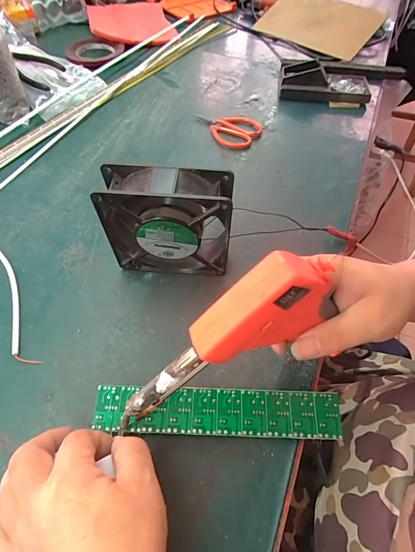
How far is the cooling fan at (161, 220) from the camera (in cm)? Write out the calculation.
Opposite edges: (93, 205), (232, 205)
Real size across the view ≈ 14.1 cm
Apparent size = 232 − 93 = 139 px
Focal length ≈ 310 px
Distance from the camera = focal length × real size ÷ apparent size = 310 × 14.1 ÷ 139 = 31.4 cm
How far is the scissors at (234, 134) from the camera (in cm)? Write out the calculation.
Opposite edges: (198, 122), (260, 123)
Real size across the view ≈ 10.2 cm
Apparent size = √((260 − 198)² + (123 − 122)²) = 62 px
Distance from the camera = focal length × real size ÷ apparent size = 310 × 10.2 ÷ 62 = 51.0 cm
